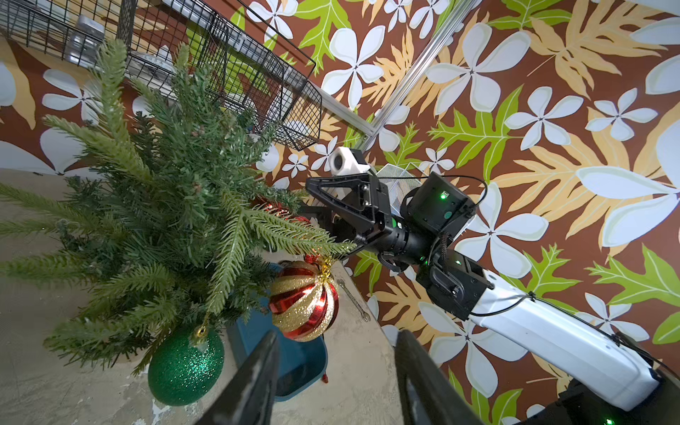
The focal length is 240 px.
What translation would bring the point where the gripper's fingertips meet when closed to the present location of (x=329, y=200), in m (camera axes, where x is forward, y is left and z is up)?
(0.147, 0.010, 0.059)

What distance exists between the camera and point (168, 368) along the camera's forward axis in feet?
0.612

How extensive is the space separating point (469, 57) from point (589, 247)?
564mm

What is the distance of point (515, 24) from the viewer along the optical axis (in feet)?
2.113

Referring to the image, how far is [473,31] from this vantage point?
2.339ft

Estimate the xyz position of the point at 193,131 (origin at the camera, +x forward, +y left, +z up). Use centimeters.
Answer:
(18.3, 11.2, 5.6)

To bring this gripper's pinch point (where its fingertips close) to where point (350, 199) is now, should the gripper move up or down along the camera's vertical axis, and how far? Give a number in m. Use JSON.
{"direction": "up", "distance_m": 0.062}

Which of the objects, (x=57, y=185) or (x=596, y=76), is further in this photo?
(x=596, y=76)

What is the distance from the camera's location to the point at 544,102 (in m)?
0.588

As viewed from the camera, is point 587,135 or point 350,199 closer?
point 350,199

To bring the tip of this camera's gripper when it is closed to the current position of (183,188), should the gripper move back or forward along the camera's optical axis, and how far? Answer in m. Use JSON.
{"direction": "forward", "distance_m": 0.076}

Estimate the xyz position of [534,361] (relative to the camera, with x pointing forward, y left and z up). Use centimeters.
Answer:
(56.2, -46.7, -33.7)

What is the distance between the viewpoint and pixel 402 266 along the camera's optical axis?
1.108 feet

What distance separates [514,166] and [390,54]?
1.502 ft

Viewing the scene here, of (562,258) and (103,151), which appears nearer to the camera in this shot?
(103,151)

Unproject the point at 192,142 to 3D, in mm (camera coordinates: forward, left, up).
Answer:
(186, 115, 50)

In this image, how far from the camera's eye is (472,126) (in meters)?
0.690

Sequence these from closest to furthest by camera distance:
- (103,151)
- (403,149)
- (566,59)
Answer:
1. (103,151)
2. (566,59)
3. (403,149)

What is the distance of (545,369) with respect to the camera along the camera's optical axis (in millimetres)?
549

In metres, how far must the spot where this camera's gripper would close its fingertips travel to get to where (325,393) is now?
0.507

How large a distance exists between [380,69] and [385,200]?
605 mm

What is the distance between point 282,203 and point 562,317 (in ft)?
1.125

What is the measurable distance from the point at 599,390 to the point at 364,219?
31.8 centimetres

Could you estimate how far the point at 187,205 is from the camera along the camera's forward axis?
0.583 feet

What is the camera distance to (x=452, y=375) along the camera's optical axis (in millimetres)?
674

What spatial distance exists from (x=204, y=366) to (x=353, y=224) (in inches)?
6.87

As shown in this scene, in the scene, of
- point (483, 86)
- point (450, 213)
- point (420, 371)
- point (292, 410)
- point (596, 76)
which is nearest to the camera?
point (420, 371)
